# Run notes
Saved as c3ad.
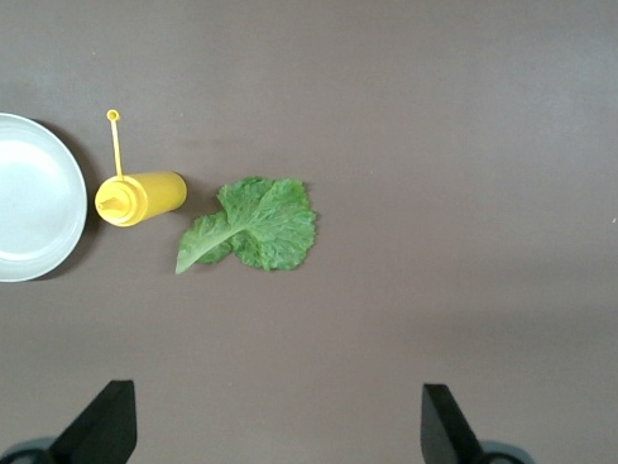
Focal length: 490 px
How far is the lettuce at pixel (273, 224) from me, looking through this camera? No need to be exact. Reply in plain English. I'd say 57 cm.
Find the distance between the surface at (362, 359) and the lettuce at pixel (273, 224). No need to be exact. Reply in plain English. It's about 20 cm.
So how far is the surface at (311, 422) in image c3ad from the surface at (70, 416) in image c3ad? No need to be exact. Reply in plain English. Looks like 31 cm.
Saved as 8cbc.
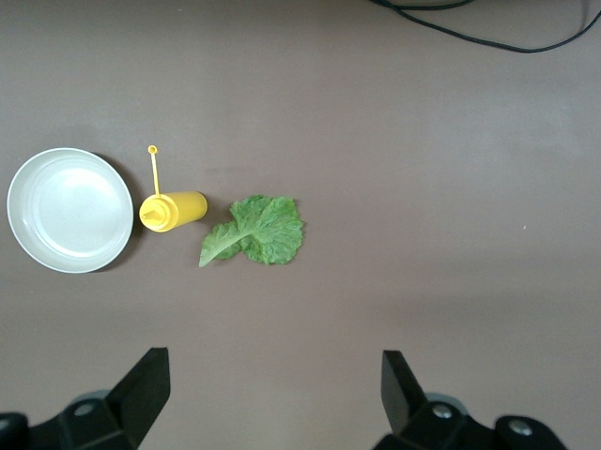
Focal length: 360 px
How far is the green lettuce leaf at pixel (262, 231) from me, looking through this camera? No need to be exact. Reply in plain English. About 57 cm.
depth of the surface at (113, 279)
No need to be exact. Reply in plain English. Approximately 60 cm.
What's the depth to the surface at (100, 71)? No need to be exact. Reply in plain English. Roughly 56 cm from the viewpoint.
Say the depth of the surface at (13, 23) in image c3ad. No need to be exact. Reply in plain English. It's 56 cm away.
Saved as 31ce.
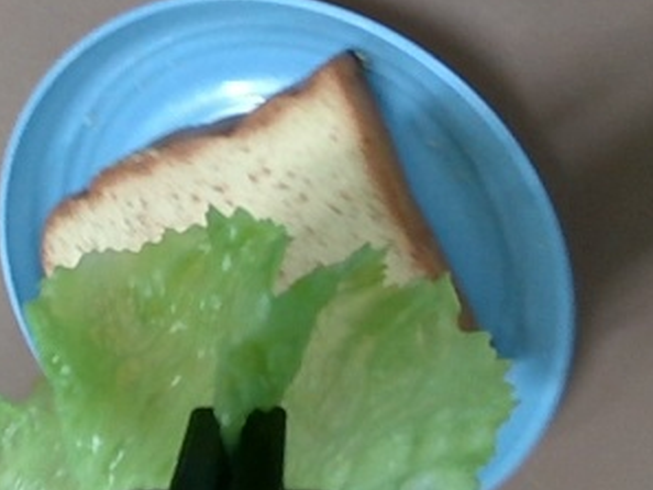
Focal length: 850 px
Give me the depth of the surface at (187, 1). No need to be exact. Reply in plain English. I'd estimate 25 cm.
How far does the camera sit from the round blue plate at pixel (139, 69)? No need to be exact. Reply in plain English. I'd say 28 cm.
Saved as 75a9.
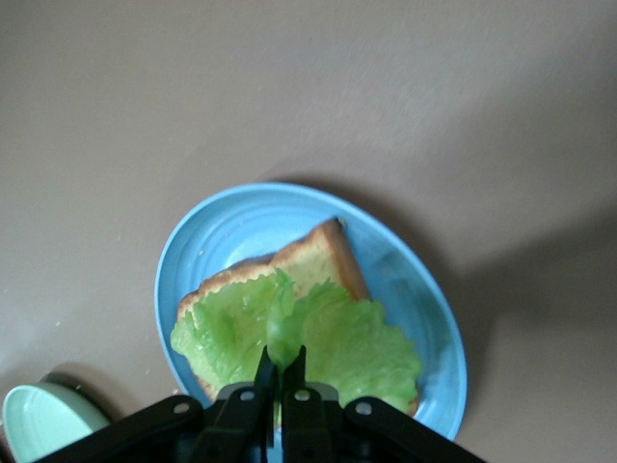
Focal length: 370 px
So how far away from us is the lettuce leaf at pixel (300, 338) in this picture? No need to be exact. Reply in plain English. It's about 15 cm away.
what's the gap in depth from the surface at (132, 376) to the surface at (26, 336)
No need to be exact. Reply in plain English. Around 6 cm, I think.
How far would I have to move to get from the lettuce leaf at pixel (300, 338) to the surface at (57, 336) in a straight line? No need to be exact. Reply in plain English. They're about 32 cm apart.
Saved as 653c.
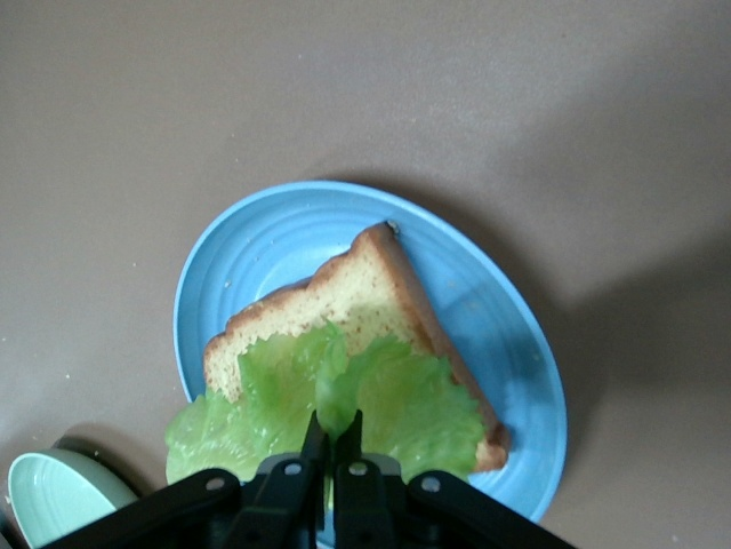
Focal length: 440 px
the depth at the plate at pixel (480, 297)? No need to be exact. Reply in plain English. 19 cm or so.
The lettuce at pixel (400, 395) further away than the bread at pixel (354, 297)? No.
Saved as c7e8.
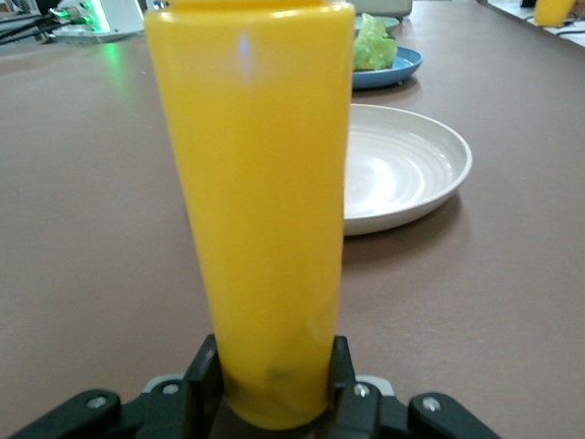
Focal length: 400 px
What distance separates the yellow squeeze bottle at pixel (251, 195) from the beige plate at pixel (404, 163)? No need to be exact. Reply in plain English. 24 cm or so.
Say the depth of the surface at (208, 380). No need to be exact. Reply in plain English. 13 cm.
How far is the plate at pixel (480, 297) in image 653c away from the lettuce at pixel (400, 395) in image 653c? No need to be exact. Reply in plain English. approx 5 cm
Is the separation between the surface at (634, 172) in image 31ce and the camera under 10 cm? No.
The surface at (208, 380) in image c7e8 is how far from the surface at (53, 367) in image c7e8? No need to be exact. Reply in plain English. Around 8 cm, point to point.
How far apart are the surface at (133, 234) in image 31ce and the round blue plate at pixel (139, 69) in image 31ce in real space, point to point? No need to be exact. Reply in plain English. 6 cm
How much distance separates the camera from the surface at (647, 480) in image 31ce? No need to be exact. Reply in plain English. Roughly 30 cm.
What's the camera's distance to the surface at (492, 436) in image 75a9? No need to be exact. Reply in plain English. I'd estimate 20 cm.
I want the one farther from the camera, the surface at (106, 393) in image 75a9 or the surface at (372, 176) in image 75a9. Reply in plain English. The surface at (106, 393) in image 75a9 is the farther one.
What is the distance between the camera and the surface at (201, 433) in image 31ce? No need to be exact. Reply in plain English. Estimated at 15 cm.
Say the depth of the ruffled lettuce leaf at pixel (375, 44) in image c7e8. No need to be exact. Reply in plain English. 50 cm or so.
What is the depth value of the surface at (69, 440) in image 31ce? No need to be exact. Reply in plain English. That's 17 cm.
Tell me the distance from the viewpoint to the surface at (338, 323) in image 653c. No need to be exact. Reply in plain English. It's about 19 cm away.
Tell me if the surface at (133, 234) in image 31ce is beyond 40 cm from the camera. No.
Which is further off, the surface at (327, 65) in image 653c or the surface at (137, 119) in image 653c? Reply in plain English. the surface at (137, 119) in image 653c
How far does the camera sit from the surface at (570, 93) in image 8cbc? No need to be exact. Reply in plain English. Somewhere near 56 cm.
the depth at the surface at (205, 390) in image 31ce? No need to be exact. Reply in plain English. Roughly 17 cm from the viewpoint.
